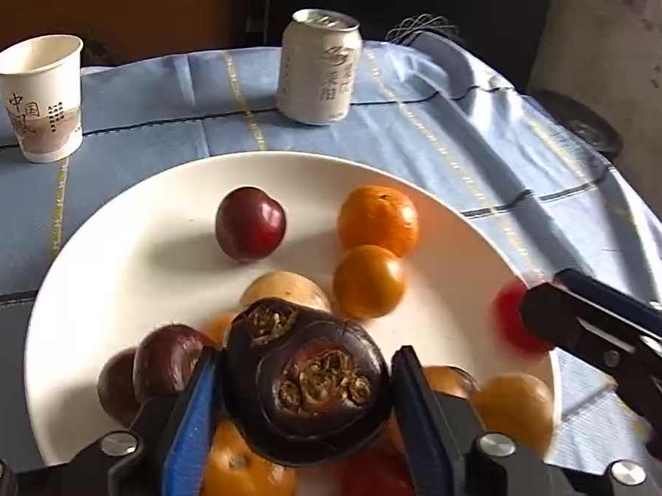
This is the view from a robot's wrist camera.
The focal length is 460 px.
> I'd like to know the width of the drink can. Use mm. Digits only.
63
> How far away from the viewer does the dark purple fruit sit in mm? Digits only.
105
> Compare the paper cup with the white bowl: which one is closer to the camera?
white bowl
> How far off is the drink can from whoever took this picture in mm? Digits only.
344
